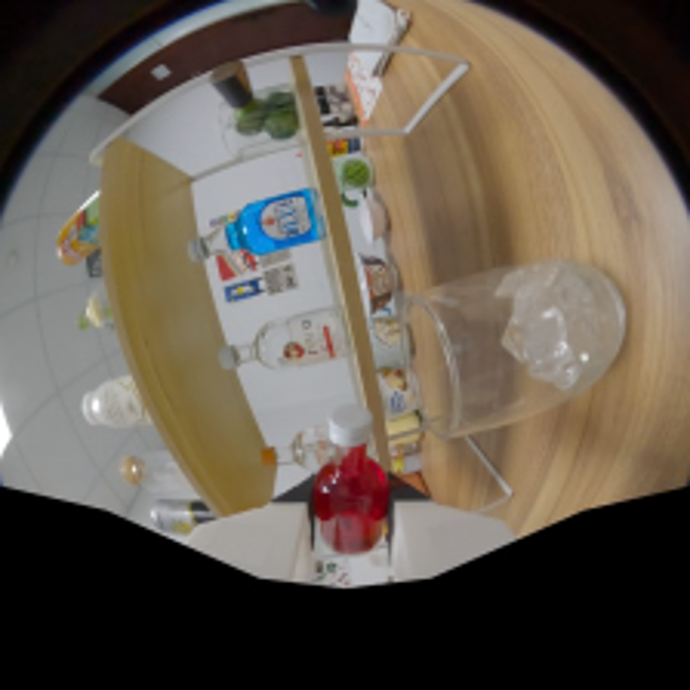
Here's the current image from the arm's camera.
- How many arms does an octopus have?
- An octopus has eight arms.
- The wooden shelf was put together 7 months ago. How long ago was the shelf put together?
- The shelf was put together 7 months ago.
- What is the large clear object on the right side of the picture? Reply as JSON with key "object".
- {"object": "drinking glass"}
- What distance is the spot at pixel x=266, y=469 from the camera at?
- Close to 14.5 in.
- The spot at pixel x=349, y=565 or the light wooden table near x=509, y=170: which one is farther away from the camera?
- The spot at pixel x=349, y=565 is further.
- Give me the depth of the blue label near x=278, y=223.
- About 5.9 in from the camera.
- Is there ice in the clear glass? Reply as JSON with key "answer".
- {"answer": "yes"}
- is the spot at pixel x=260, y=423 more distant from the lens than the red-and-white label near x=294, y=343
- Yes
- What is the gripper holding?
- The gripper is holding a small bottle of red liquid with a pale cap.
